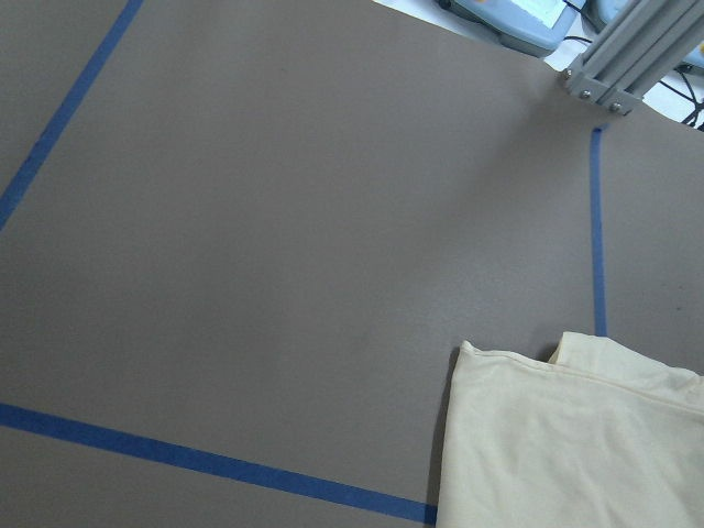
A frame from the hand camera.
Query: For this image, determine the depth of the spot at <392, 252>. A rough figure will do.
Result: 14 in.
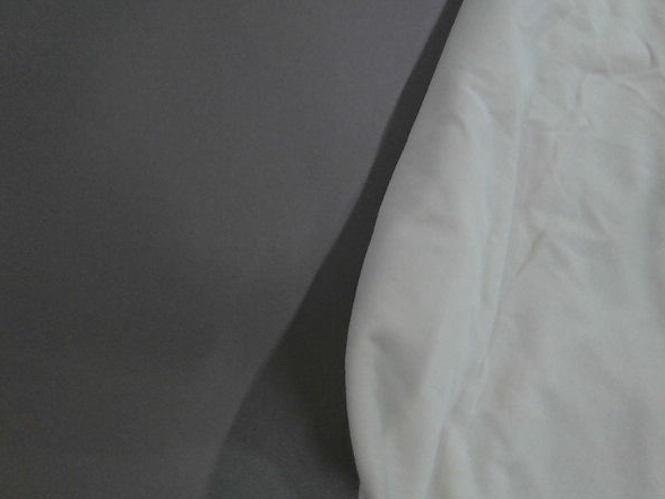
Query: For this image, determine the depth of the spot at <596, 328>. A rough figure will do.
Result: 9 in.
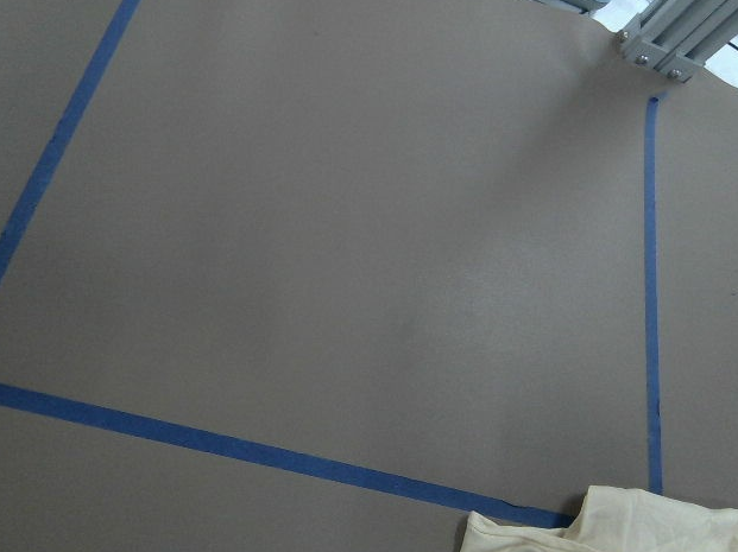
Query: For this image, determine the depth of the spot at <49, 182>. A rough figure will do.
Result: 12 in.
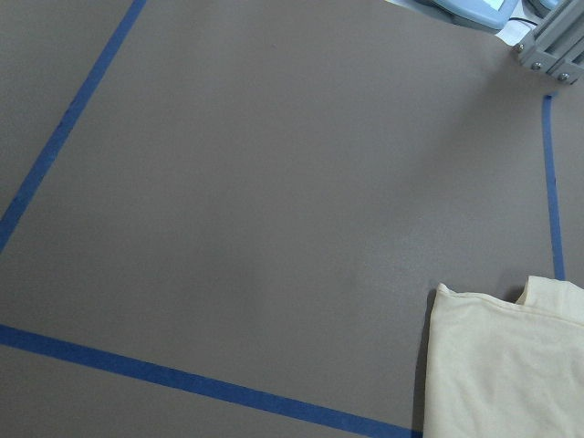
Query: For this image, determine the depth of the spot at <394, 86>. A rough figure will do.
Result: 15 in.
